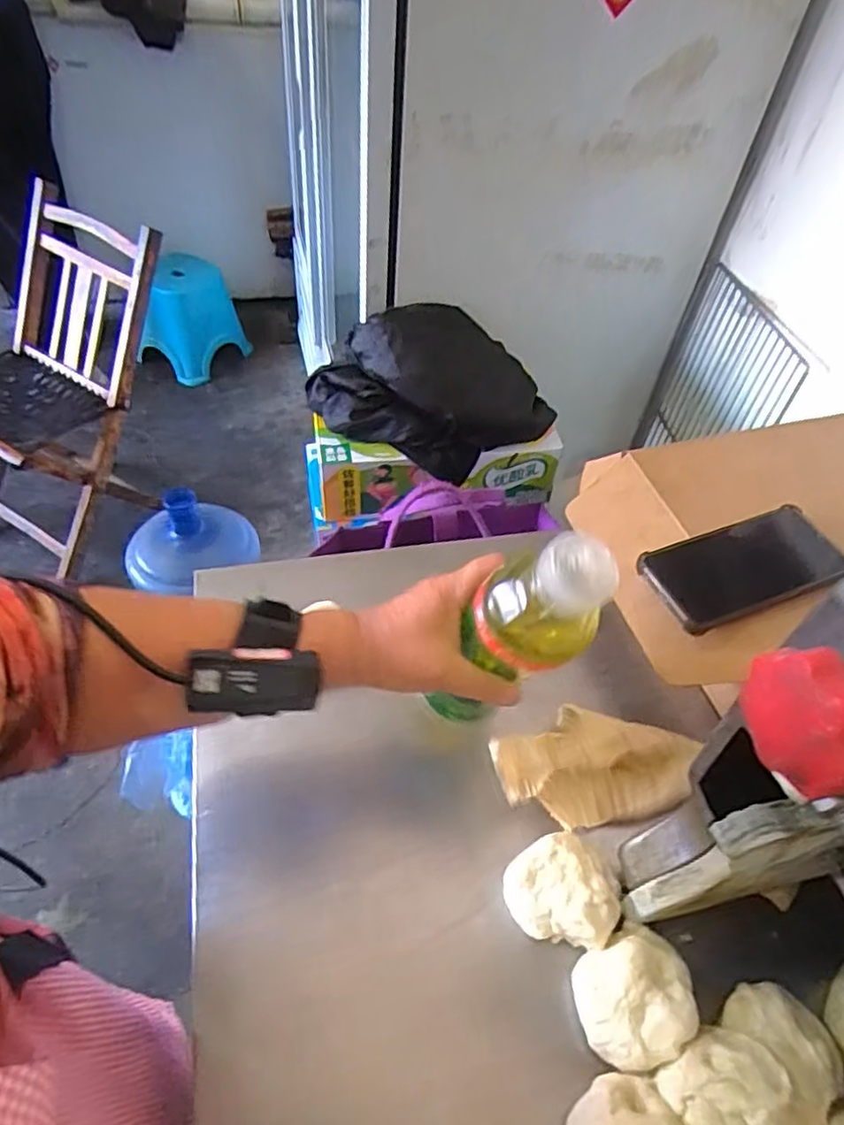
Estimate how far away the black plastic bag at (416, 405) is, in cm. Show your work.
Edges: (376, 313), (522, 445)
Physical span ≈ 27.9 cm
Apparent span = √((522 - 376)² + (445 - 313)²) = 197 px
Focal length ≈ 660 px
Distance from the camera = focal length × physical span / apparent span = 660 × 27.9 / 197 = 93.5 cm
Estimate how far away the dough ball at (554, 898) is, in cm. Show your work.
Edges: (502, 892), (621, 892)
Physical span ≈ 7.8 cm
Apparent span = 621 - 502 = 119 px
Distance from the camera = focal length × physical span / apparent span = 660 × 7.8 / 119 = 43.3 cm
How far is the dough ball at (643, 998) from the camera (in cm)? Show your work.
Edges: (615, 936), (676, 1059)
Physical span ≈ 8.1 cm
Apparent span = √((676 - 615)² + (1059 - 936)²) = 137 px
Distance from the camera = focal length × physical span / apparent span = 660 × 8.1 / 137 = 39.0 cm
